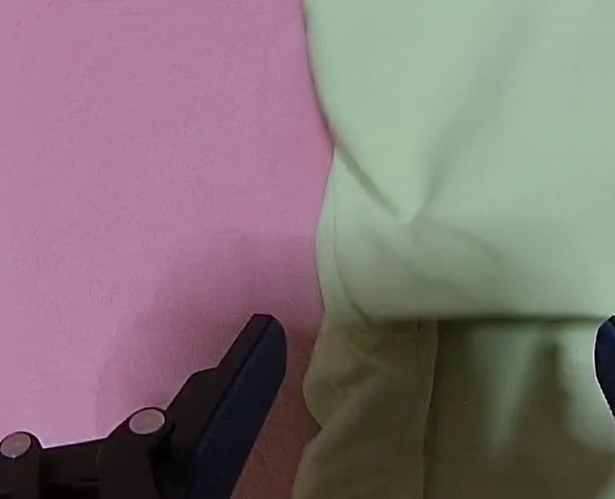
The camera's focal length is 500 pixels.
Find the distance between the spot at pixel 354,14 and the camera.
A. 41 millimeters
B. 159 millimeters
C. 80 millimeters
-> B.
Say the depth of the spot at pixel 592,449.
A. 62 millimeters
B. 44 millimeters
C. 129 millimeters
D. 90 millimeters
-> C.
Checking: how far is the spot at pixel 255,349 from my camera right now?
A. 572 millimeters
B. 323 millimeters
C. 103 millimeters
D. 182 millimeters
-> C.
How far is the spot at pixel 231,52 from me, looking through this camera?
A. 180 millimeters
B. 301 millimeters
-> A.
